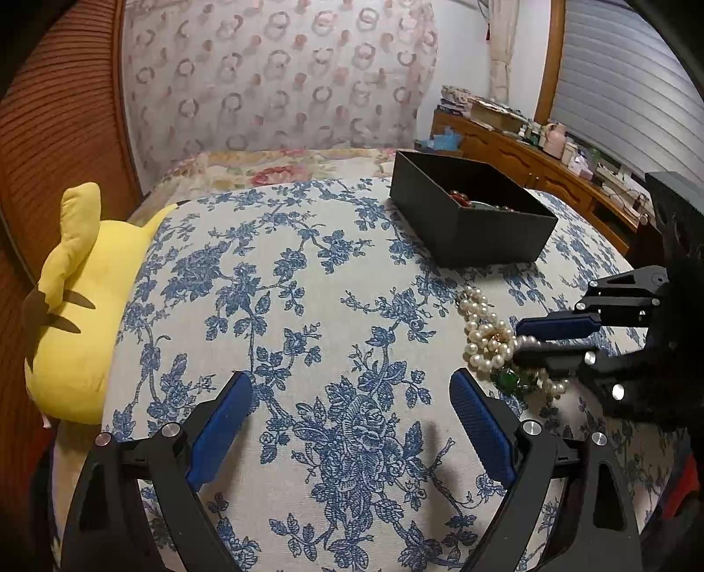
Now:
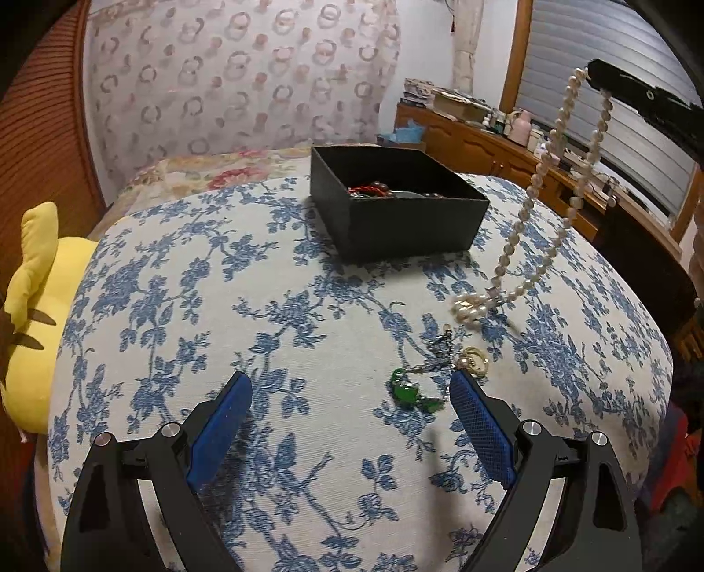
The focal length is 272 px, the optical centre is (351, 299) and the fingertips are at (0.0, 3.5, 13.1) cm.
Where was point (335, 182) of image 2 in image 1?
[436, 189]
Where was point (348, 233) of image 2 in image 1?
[452, 238]
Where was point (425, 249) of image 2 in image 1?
[503, 258]
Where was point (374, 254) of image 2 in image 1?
[465, 259]
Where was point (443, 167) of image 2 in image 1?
[513, 182]
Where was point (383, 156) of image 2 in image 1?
[459, 167]
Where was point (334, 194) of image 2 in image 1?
[433, 200]
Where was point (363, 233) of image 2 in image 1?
[463, 239]
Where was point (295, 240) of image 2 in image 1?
[388, 240]
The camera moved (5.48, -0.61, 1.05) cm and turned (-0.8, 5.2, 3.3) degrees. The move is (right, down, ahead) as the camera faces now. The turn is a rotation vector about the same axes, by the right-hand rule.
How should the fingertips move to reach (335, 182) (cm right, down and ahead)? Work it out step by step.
In image 1: (436, 189)
Lens distortion: too large to triangulate
Estimated depth ≈ 18.5 cm
Right of the camera ≈ -1.2 cm
Down from the camera ≈ -8.6 cm
Offset = (right, down, depth) − fingertips = (-1.2, -8.6, 18.5) − (0.0, 3.5, 13.1) = (-1.2, -12.1, 5.4) cm
Between the fingers? no
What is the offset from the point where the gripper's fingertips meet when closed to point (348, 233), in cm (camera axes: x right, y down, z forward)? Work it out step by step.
In image 1: (452, 238)
Lens distortion: too large to triangulate
Estimated depth ≈ 18.2 cm
Right of the camera = (x − centre x) × depth ÷ focal length = (348 − 351) × 18.2 ÷ 272 = -0.2 cm
Down from the camera = (y − centre y) × depth ÷ focal length = (233 − 299) × 18.2 ÷ 272 = -4.4 cm
Offset = (right, down, depth) − fingertips = (-0.2, -4.4, 18.2) − (0.0, 3.5, 13.1) = (-0.2, -7.9, 5.1) cm
Between the fingers? no
